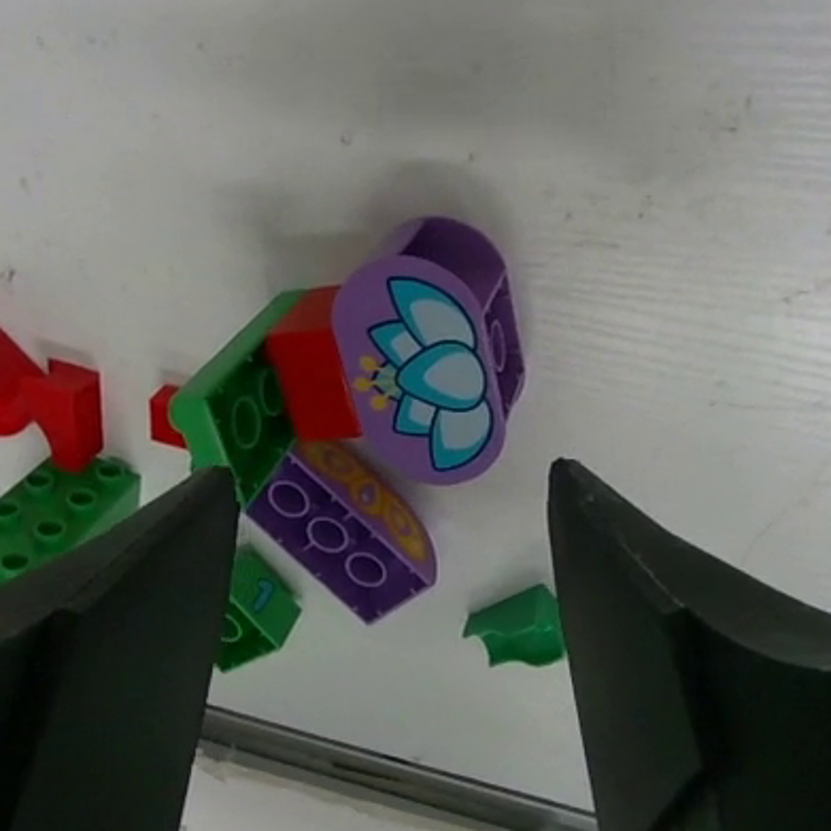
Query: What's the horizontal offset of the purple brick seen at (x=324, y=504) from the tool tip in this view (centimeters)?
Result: My estimate is 2.3 cm left.
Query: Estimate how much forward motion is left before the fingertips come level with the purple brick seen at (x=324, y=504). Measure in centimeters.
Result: The purple brick seen at (x=324, y=504) is 5.0 cm ahead.
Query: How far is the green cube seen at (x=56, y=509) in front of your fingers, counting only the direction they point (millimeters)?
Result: 59 mm or so.
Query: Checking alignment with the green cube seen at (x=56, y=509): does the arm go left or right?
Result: From what I can see, left.
